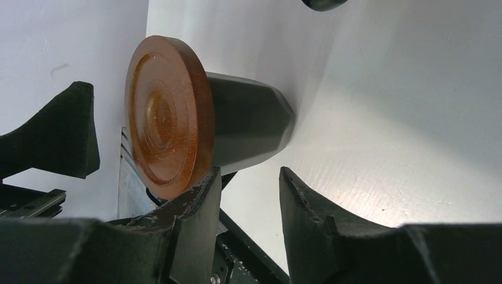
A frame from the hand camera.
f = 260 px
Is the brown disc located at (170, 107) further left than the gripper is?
Yes
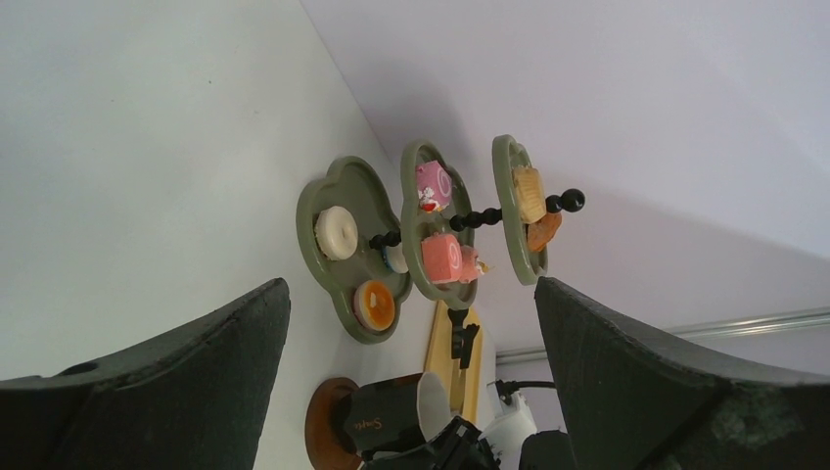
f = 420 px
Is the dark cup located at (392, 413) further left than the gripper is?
Yes
